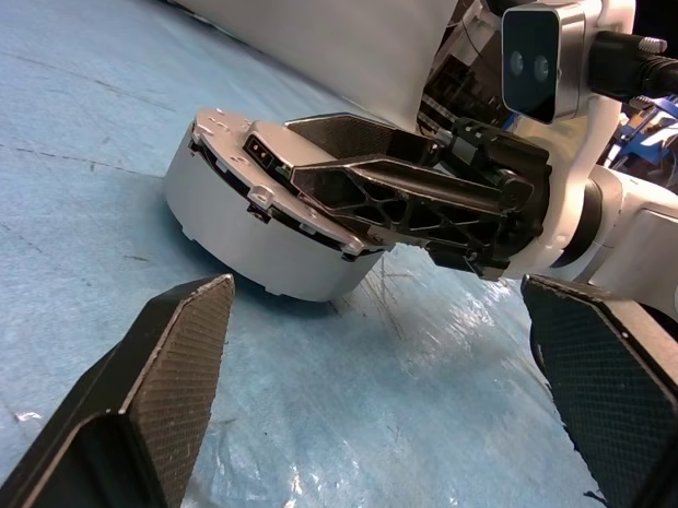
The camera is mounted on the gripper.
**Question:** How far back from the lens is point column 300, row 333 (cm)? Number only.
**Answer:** 15.7

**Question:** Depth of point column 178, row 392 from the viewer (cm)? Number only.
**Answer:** 6.9

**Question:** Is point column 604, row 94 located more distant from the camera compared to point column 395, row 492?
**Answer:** Yes.

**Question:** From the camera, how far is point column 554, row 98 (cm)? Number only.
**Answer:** 15.0

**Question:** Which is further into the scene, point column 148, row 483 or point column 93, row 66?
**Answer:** point column 93, row 66

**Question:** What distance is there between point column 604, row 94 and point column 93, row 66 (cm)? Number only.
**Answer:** 25.6

